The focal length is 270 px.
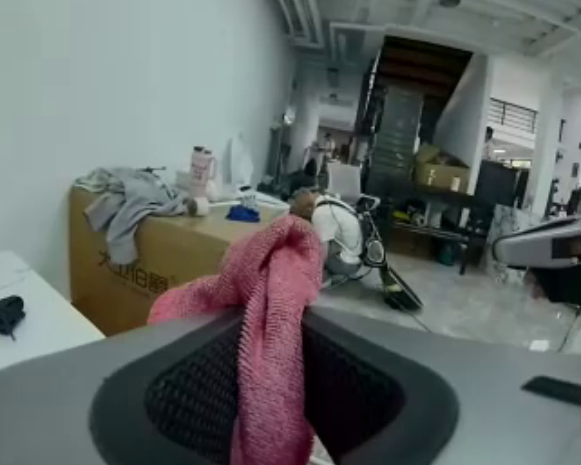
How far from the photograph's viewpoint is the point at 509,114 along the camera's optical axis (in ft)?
9.69

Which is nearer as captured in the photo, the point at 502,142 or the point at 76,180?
the point at 76,180

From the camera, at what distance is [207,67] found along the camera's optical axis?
1.60 metres

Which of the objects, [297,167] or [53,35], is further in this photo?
[297,167]

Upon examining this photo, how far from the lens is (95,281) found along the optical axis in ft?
3.23

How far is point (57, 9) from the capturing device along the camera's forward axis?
54.0 cm

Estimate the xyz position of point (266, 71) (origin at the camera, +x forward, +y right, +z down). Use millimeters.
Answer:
(2747, -250, -1826)

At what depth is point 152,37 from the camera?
3.408ft

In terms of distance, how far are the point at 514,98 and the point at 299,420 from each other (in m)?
4.36

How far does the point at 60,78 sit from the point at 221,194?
0.85 metres

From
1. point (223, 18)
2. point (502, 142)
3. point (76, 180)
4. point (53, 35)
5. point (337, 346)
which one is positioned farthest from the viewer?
point (502, 142)

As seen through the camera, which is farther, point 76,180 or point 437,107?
point 437,107

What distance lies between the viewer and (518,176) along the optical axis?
3.00 metres

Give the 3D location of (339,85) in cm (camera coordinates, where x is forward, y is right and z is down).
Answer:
(409.9, 85.7, -240.8)

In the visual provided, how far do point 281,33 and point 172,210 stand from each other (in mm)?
3085

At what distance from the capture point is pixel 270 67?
2.81m

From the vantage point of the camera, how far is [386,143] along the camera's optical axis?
324.4cm

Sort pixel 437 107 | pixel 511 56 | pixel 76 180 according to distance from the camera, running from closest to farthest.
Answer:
pixel 76 180
pixel 511 56
pixel 437 107

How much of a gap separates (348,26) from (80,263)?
3.52 metres

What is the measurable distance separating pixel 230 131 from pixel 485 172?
3.15 meters

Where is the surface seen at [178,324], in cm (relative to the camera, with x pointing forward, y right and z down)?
(9.3, -3.9, 3.4)

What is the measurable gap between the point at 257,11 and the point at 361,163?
7.974 feet

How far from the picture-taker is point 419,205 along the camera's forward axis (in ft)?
10.28
